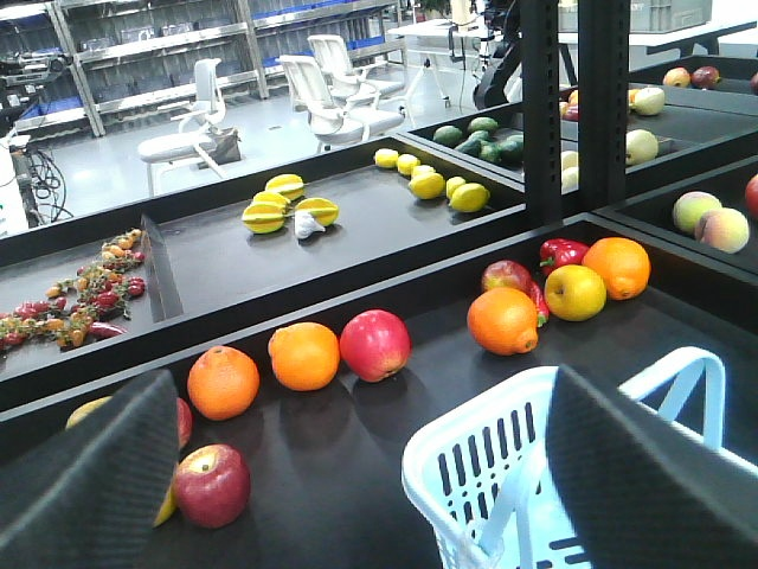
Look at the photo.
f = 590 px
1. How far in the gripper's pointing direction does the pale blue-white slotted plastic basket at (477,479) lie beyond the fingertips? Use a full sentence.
Depth-wise, along the approach, the pale blue-white slotted plastic basket at (477,479) lies in front of the fingers by 31 centimeters.
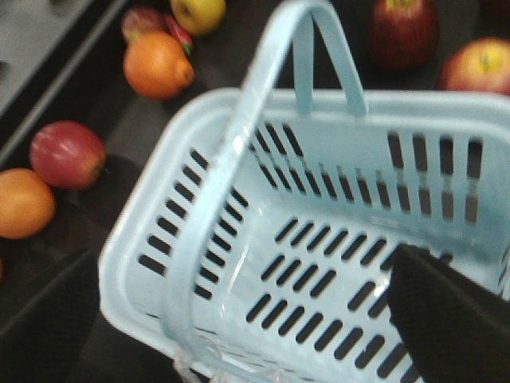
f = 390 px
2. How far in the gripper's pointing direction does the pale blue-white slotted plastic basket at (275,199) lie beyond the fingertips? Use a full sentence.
Depth-wise, along the approach, the pale blue-white slotted plastic basket at (275,199) lies in front of the fingers by 28 centimeters.
